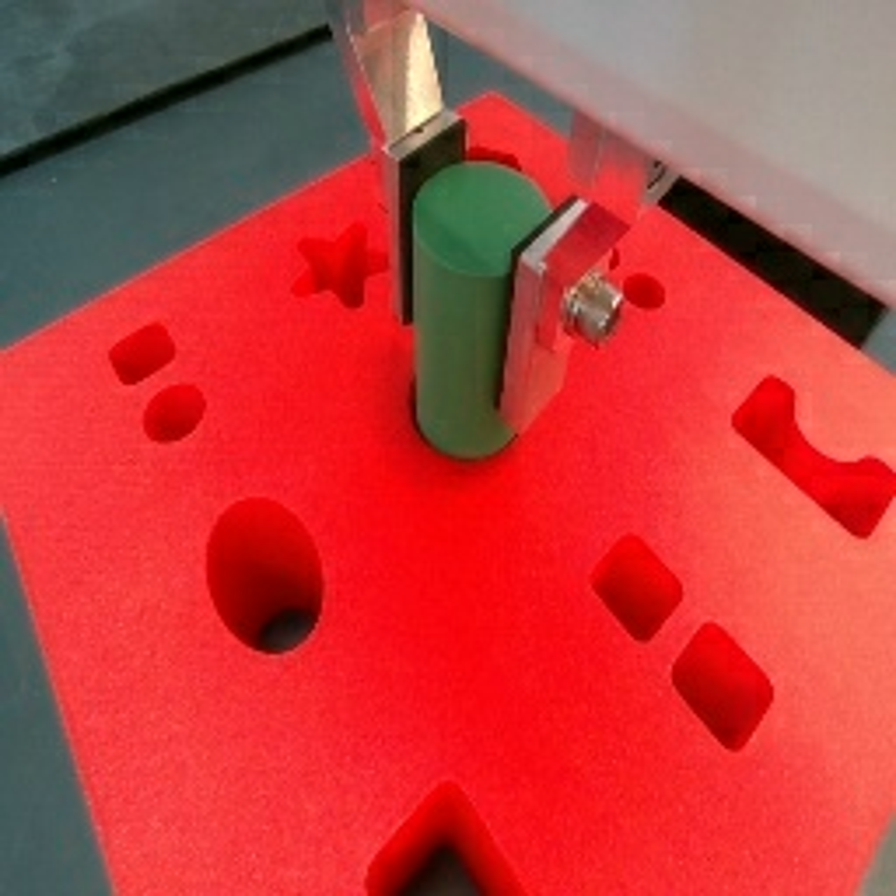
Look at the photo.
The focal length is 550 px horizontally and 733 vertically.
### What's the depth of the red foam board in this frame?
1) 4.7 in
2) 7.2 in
2

